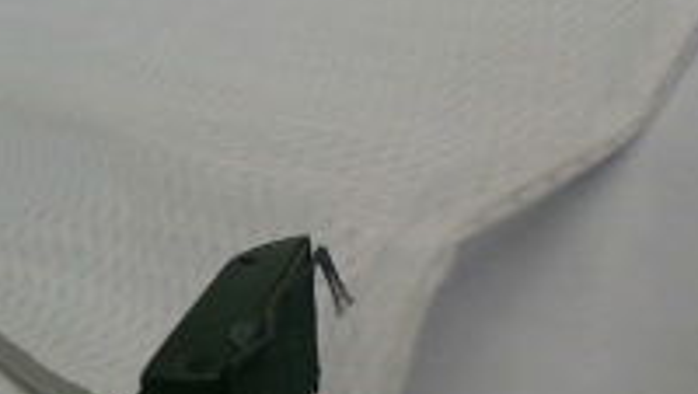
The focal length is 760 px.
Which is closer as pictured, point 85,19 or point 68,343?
point 68,343

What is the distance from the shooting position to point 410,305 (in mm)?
188

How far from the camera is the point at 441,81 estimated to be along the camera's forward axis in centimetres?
23.9

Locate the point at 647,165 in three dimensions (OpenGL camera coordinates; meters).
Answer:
(0.079, 0.009, -0.193)

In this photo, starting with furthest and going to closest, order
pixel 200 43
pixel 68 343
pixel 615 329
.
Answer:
pixel 200 43 → pixel 68 343 → pixel 615 329

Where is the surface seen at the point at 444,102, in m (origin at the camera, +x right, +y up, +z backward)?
(0.030, 0.029, -0.233)

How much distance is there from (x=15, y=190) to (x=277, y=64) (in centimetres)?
9.7

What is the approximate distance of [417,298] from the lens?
188 mm

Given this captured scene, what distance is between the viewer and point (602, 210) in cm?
19.0

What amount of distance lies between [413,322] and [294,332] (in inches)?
3.88

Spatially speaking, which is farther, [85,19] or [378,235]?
[85,19]

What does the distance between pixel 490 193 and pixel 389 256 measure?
0.033m

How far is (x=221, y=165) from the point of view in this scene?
9.68 inches

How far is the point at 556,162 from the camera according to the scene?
0.669 ft

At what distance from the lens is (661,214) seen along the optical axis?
7.22 inches

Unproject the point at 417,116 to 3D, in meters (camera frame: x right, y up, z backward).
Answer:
(0.022, 0.024, -0.233)

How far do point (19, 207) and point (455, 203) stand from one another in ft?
0.487

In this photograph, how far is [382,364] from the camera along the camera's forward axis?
18.2 centimetres

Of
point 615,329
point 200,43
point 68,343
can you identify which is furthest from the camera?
point 200,43

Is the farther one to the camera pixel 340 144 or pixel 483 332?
pixel 340 144

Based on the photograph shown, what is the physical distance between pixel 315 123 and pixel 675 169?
0.111m

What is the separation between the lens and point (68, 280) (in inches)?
9.34
